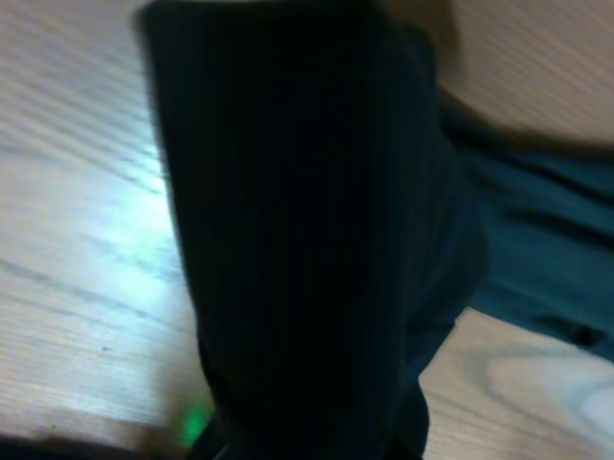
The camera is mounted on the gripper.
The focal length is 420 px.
How far back from the spot at (330, 54) is the spot at (197, 376) along the optical axis?
[A] 11.0 cm
[B] 7.8 cm
A
How far from the camera would you say the spot at (369, 122) is?
[A] 53.8 cm
[B] 28.3 cm
[C] 102.1 cm
[D] 14.9 cm
D
Tell me the distance between the spot at (298, 166) and the spot at (393, 109).
[A] 2.6 cm
[B] 4.4 cm
B
Which is the far one, the spot at (393, 109) or the spot at (525, 431)?
[A] the spot at (393, 109)
[B] the spot at (525, 431)
B
Estimate how far from the lens the spot at (298, 166) is.
[A] 14.2 cm
[B] 23.3 cm
A
What's the camera's distance to the spot at (157, 83)?
[A] 30.6 cm
[B] 16.4 cm
[C] 8.8 cm
B
Q: distance between the spot at (525, 431) and the spot at (197, 376)?
[A] 12.8 cm
[B] 24.9 cm
[C] 48.5 cm
B
